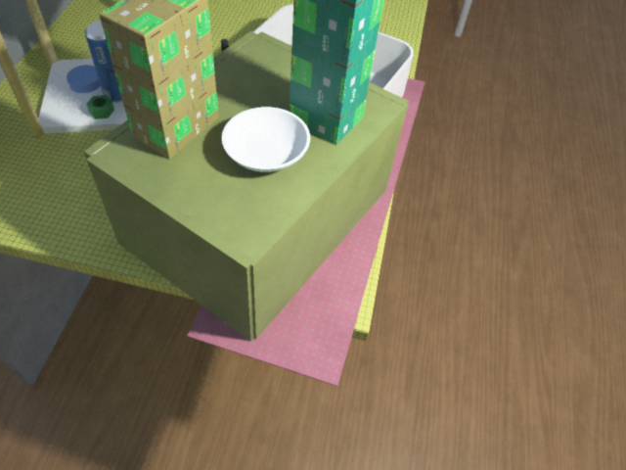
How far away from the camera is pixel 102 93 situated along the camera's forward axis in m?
0.98

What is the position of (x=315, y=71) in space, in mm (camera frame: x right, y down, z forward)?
(3, -187, 632)

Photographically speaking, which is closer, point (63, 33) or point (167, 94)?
point (167, 94)

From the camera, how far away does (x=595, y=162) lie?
194.2cm

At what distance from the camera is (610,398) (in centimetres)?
143.9

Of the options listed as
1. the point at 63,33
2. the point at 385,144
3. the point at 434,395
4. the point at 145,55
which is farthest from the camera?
the point at 434,395

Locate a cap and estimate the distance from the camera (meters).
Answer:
(83, 78), 0.972 meters

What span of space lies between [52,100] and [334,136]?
577 mm

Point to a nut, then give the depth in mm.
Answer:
(100, 107), 925 mm

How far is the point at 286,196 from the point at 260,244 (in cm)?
7.5

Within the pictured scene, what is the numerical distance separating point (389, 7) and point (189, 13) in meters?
0.76

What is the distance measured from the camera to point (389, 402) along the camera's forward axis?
1.39m

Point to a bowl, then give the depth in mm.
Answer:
[265,139], 690 mm

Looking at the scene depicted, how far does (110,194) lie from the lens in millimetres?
685

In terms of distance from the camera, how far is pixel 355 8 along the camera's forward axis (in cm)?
54.6

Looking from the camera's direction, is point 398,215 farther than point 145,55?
Yes

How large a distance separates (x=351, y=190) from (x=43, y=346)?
1.02 m

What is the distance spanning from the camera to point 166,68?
22.75 inches

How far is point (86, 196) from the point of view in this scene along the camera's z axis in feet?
2.79

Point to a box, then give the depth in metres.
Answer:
(163,69), 0.575 metres

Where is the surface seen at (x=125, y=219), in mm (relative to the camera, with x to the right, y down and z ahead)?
(-248, -20, 711)
